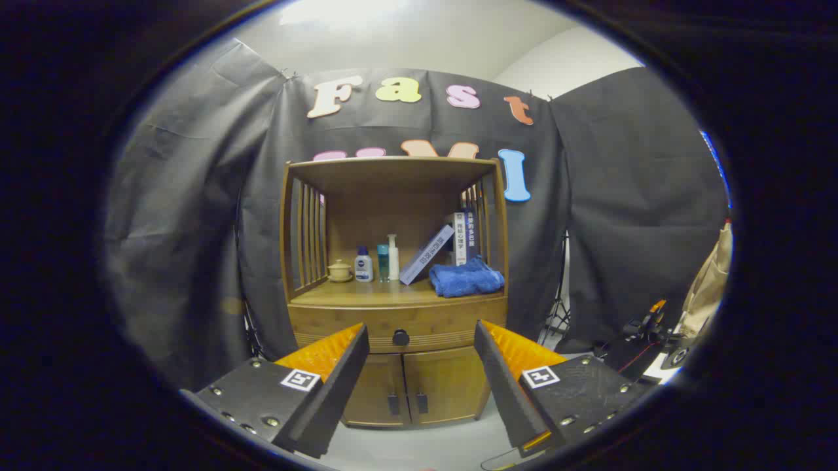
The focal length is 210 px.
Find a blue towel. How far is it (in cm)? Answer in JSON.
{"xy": [463, 280], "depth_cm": 50.6}
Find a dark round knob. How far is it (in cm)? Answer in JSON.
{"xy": [400, 335], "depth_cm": 44.3}
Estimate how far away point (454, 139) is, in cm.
86.8
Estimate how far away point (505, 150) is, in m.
0.927
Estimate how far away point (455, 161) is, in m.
0.526
